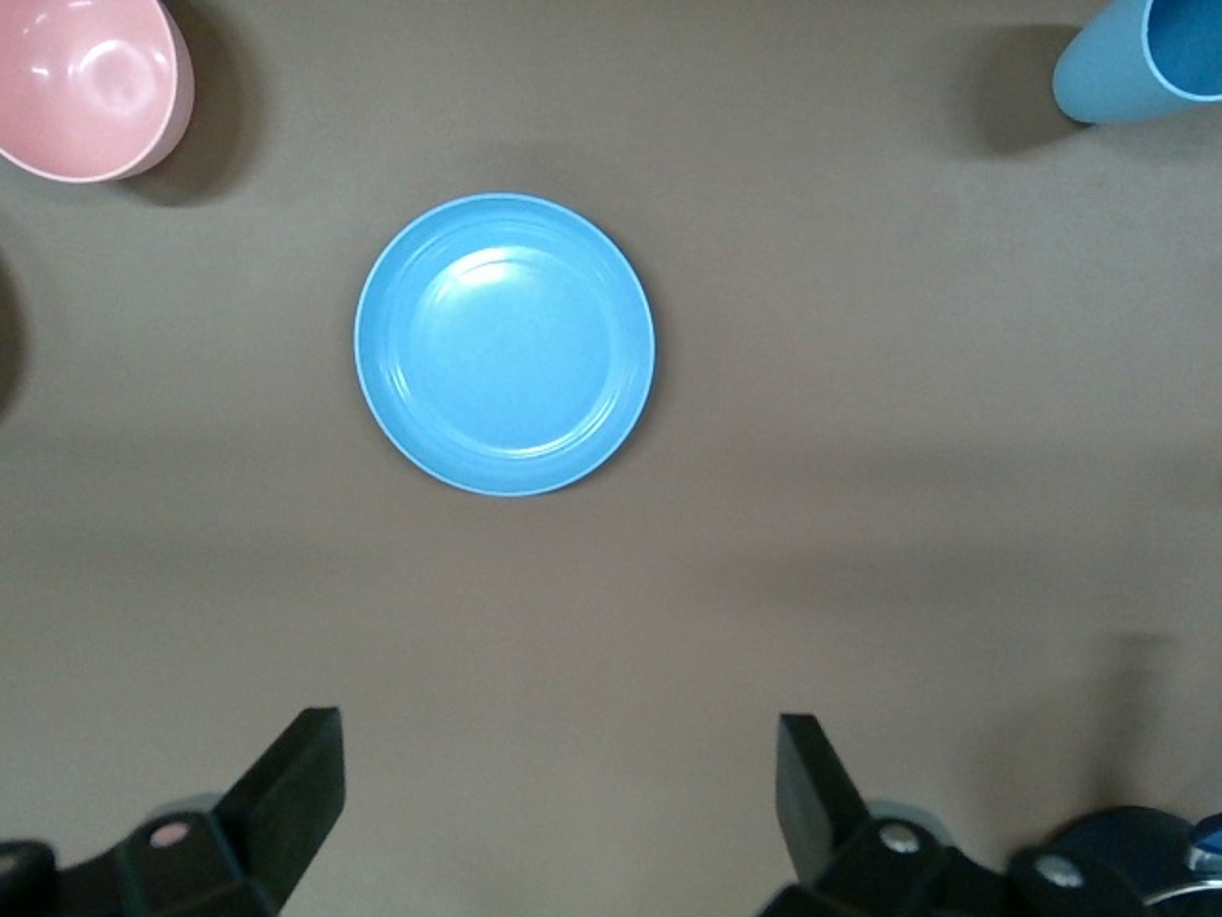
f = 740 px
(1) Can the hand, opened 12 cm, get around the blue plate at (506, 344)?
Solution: no
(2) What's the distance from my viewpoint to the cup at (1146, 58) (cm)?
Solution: 38.7
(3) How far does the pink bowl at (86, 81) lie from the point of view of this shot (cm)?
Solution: 46.7
